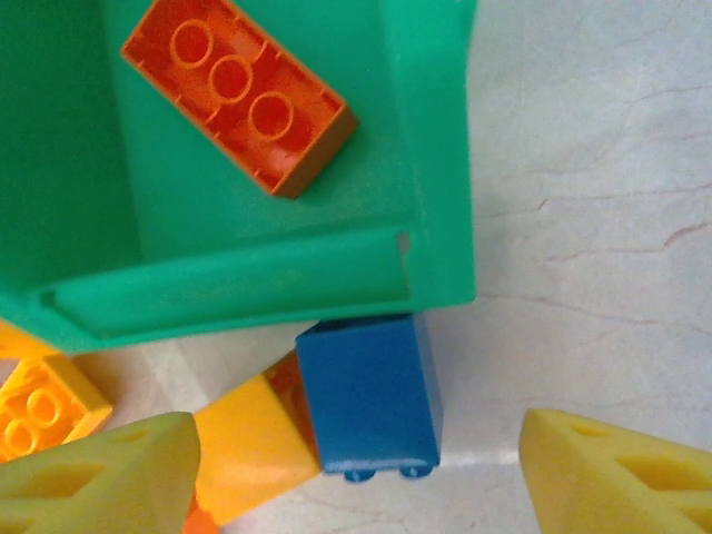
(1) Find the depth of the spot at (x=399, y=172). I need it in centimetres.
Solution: 13.3 centimeters
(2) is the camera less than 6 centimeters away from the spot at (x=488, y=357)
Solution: no
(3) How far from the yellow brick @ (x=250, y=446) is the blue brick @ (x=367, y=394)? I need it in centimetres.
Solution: 3.8 centimeters
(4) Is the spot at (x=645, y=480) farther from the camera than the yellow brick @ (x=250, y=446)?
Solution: no
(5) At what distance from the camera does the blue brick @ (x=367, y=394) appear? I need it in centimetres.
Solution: 11.1 centimeters
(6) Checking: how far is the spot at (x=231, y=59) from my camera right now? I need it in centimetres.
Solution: 11.9 centimeters
